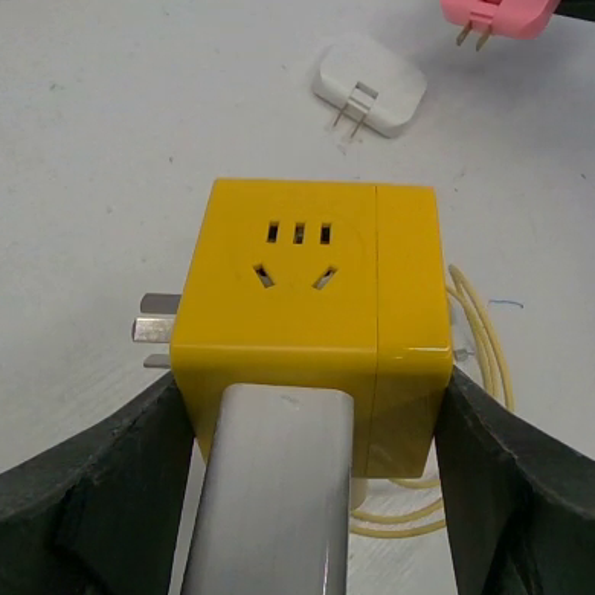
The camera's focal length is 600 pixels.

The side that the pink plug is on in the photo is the right.
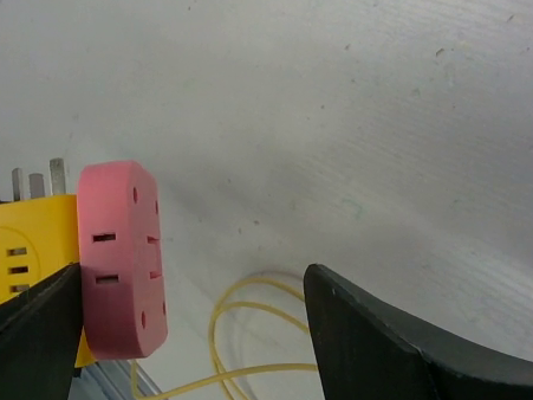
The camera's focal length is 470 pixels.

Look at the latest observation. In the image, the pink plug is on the left.
